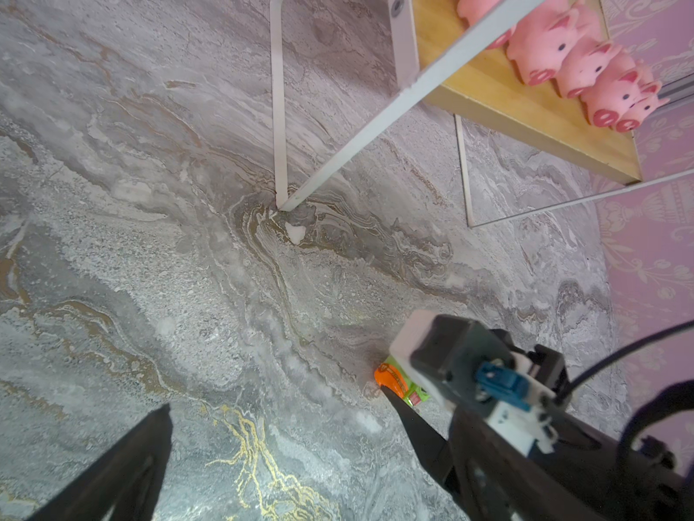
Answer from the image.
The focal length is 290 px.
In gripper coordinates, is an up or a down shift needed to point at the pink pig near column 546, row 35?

up

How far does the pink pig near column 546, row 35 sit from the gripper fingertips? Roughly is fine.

21 cm

